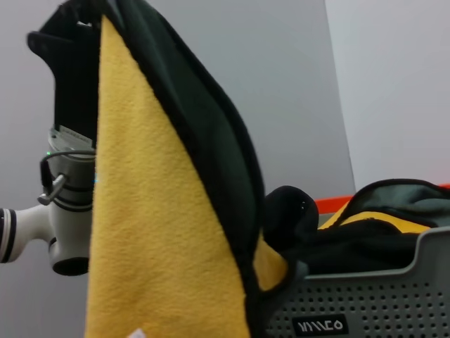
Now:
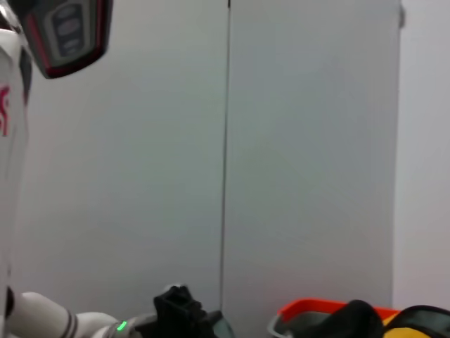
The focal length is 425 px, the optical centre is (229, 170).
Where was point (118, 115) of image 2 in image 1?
out of view
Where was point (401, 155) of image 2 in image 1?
[330, 15]
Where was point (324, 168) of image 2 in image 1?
[239, 53]
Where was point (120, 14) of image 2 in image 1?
out of view
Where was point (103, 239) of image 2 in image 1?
out of view
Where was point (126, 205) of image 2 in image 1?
out of view
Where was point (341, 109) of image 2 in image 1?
out of view
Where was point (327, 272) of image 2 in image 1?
[271, 176]
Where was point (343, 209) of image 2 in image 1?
[274, 98]
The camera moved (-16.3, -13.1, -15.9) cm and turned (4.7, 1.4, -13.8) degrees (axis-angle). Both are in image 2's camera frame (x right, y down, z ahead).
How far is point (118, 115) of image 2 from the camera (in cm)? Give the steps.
Match in image 1: out of view, so can't triangulate
Estimated depth ≈ 81.8 cm
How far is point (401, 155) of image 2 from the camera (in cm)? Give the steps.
Match in image 1: (330, 15)
Lens distortion: small
Corrected for the turn = (330, 15) rotated by (-4.7, -1.4, 13.8) degrees = (346, 80)
Disparity in y = 80 − 155 = -75 px
Pixels from centre = 80 − 170 = -90 px
Depth = (focal length × move down − pixels from centre × move ahead) / disparity = (425 × (-13.1) − (-90) × (-15.9)) / (-75) = (-5567.5 − 1431) / (-75) = -6998.5 / (-75) = 93.3 cm
